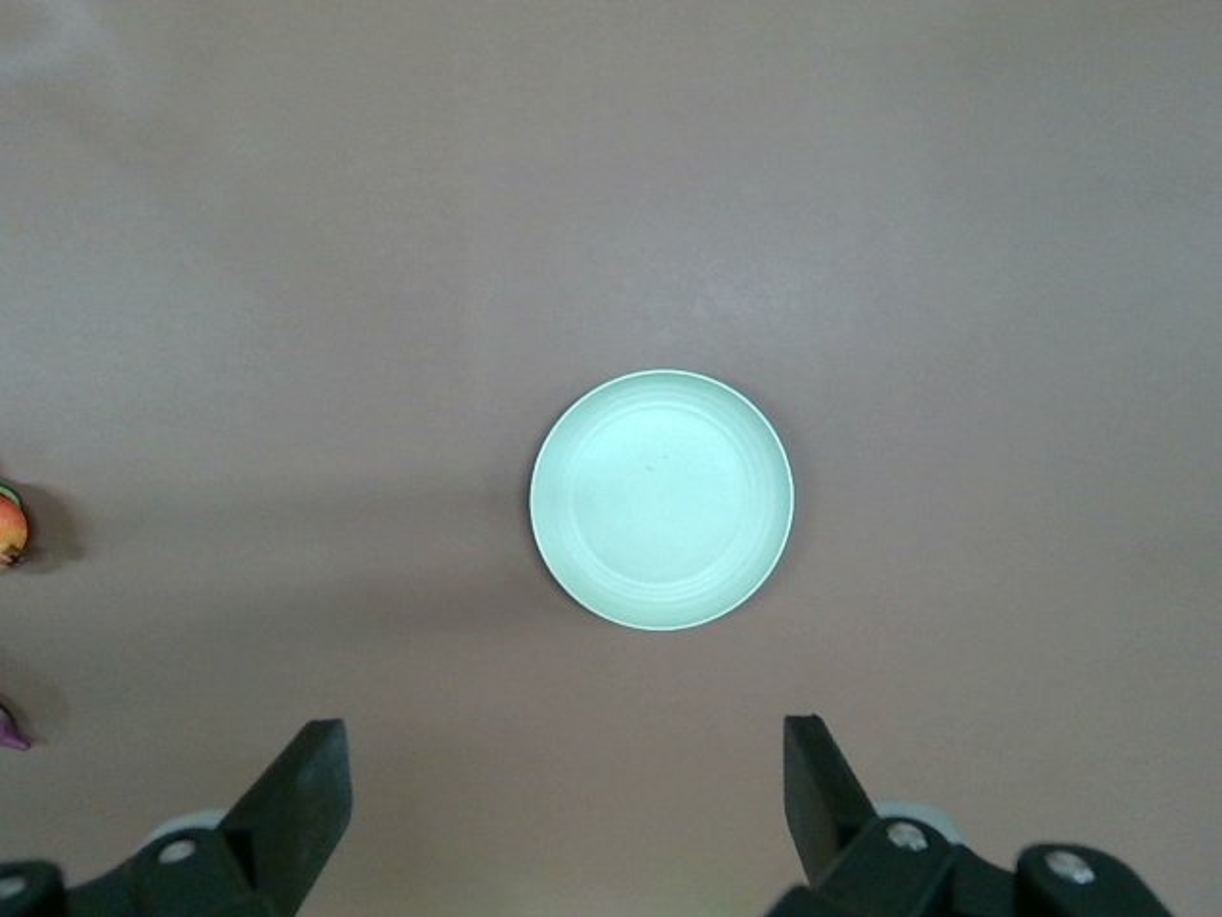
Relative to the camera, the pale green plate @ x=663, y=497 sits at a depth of 64.4 cm.
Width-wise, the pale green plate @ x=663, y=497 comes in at 22.5 cm.
